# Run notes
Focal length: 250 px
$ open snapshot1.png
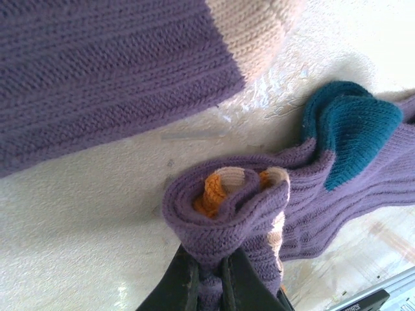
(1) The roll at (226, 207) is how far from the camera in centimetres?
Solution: 7.7
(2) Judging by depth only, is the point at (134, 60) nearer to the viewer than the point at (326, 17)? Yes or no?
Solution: Yes
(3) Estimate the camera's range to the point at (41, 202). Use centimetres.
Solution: 7.5
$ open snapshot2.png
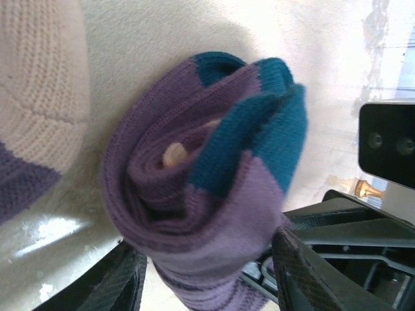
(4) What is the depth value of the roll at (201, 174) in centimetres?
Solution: 7.4
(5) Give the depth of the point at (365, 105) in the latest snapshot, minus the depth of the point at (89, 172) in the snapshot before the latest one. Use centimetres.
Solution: 6.6
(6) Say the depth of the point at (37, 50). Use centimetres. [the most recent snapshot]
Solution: 4.7
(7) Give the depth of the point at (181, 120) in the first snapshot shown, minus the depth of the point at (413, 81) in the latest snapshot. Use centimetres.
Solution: -35.2
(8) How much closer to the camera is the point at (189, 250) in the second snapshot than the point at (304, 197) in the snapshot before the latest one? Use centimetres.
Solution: 3.0
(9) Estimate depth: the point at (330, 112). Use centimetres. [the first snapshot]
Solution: 9.6
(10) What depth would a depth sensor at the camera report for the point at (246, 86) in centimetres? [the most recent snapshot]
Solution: 10.4
